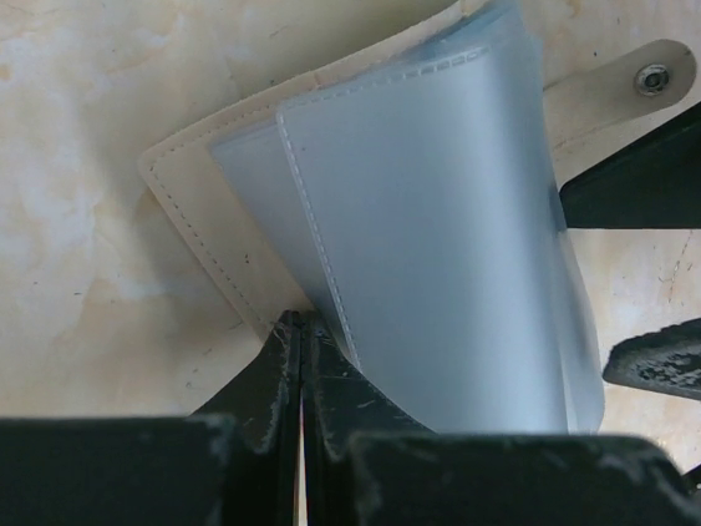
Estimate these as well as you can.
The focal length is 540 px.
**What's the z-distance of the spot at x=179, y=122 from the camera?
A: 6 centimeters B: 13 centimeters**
B

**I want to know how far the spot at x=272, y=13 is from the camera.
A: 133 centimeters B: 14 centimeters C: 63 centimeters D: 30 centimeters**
B

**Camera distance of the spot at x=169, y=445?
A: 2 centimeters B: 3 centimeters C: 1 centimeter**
B

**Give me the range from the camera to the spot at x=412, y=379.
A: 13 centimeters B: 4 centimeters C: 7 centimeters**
A

